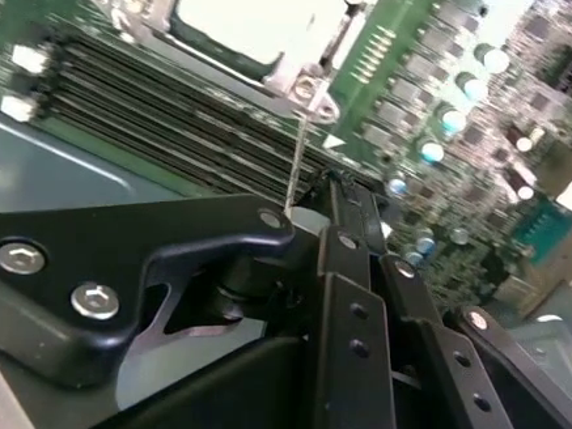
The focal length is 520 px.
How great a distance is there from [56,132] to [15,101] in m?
0.023

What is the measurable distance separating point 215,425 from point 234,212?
5.1cm

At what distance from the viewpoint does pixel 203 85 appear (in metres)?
0.209

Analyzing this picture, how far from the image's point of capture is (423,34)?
0.194 meters

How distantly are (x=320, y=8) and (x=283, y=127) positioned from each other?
4.9 cm

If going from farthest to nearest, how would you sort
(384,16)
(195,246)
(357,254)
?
(384,16)
(357,254)
(195,246)

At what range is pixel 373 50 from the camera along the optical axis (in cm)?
20.1

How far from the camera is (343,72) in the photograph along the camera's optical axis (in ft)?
0.673

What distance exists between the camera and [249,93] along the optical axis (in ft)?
0.688

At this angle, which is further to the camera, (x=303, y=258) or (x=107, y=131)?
(x=107, y=131)

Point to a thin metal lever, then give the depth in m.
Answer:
(301,145), 0.219 m

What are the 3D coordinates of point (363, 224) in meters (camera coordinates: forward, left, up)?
(0.137, -0.021, -0.003)

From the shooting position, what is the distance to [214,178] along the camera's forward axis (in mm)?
228

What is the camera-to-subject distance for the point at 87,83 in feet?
0.688

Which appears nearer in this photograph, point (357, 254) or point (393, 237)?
point (357, 254)

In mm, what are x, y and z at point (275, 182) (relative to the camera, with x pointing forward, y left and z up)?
(227, 4, 14)

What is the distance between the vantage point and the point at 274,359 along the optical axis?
8.2 centimetres

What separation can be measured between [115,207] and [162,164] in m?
0.137
